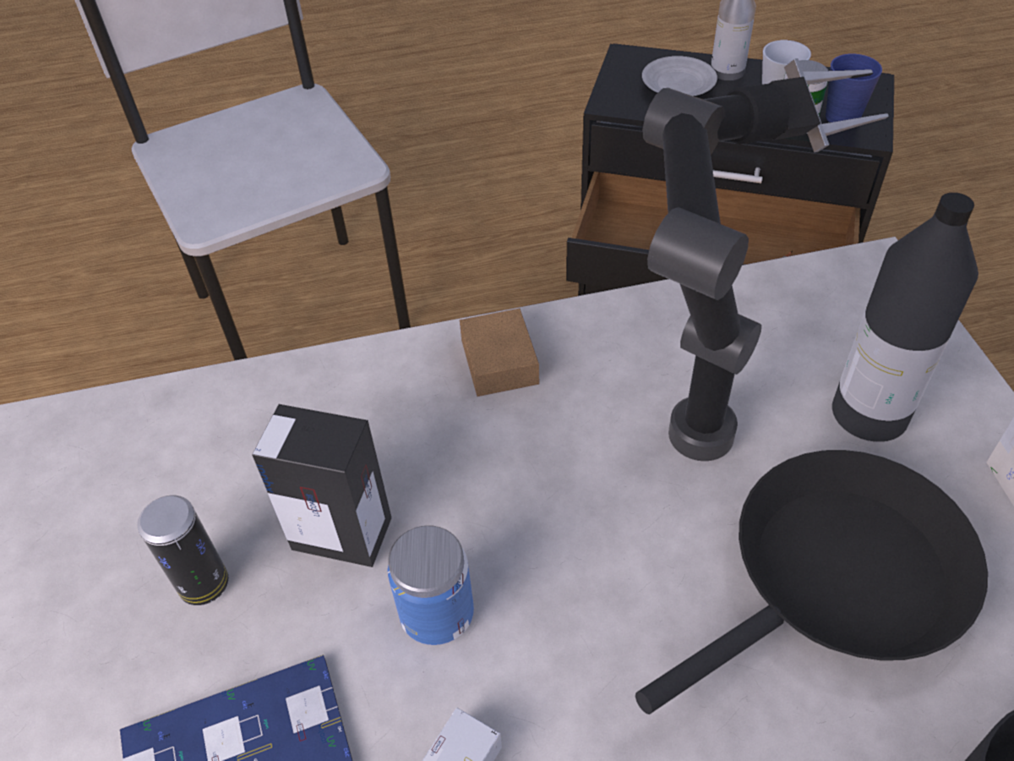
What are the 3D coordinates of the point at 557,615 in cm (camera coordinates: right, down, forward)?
(5.1, 23.8, 94.7)

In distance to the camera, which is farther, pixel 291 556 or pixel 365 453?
pixel 291 556

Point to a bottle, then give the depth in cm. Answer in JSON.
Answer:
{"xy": [907, 323], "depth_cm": 93.1}

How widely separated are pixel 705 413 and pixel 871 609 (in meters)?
0.257

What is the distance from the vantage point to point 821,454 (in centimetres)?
101.1

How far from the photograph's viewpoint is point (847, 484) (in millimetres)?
1021

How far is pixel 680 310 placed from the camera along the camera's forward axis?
1220 mm

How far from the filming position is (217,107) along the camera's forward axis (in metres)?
2.882

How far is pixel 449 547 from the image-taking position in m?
0.875

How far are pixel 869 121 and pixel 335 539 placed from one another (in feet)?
2.436

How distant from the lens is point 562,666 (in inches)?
35.90

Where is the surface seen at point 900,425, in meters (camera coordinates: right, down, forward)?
(0.444, 0.051, 1.054)

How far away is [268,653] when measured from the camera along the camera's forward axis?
932 millimetres

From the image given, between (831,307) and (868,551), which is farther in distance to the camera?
(831,307)

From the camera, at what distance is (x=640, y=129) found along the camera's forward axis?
5.704 ft

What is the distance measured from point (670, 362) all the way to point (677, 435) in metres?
0.139

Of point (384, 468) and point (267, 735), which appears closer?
point (267, 735)

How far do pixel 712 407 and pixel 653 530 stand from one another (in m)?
0.147

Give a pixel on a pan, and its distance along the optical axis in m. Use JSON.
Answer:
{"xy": [848, 565], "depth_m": 0.967}
